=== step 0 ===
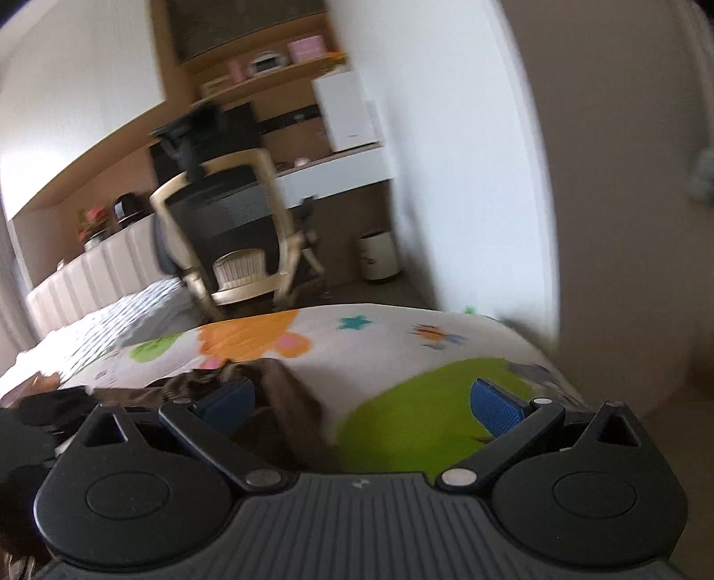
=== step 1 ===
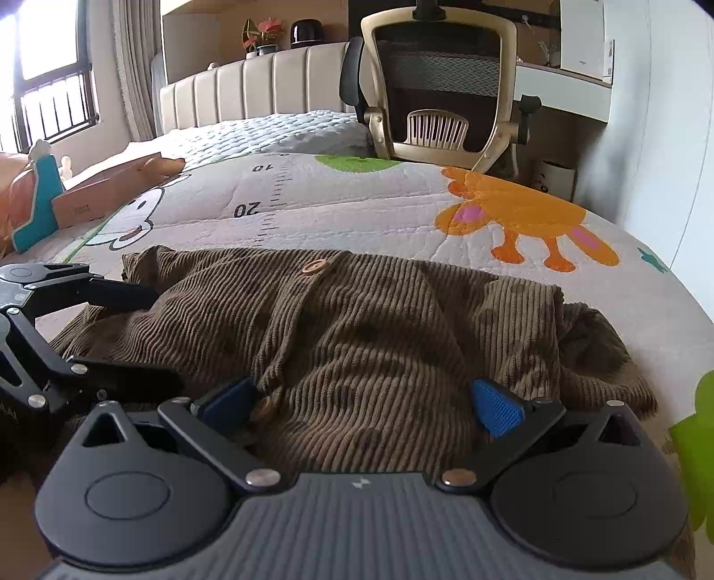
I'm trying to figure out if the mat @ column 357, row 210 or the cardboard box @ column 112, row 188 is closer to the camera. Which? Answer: the mat
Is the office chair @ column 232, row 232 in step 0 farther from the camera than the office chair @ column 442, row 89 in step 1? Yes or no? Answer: yes
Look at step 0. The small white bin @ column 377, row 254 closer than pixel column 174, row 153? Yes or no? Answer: no
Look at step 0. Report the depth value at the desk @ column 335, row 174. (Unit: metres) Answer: around 1.42 metres
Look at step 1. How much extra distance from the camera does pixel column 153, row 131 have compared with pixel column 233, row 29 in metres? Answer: around 0.57 metres
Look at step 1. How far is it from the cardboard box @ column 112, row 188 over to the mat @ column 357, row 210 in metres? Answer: around 0.46 metres
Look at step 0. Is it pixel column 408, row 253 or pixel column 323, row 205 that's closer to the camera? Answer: pixel column 408, row 253
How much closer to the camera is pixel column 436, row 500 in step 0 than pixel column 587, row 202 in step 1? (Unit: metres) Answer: 1.16 metres
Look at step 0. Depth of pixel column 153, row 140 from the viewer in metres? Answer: around 1.59 metres
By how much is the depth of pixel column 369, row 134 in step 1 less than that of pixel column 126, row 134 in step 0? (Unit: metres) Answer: 0.30 metres
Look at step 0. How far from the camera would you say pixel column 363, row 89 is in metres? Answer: around 1.33 metres
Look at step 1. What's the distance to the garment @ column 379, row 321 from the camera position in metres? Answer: around 0.15 metres
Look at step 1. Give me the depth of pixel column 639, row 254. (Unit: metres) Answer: around 0.26 metres
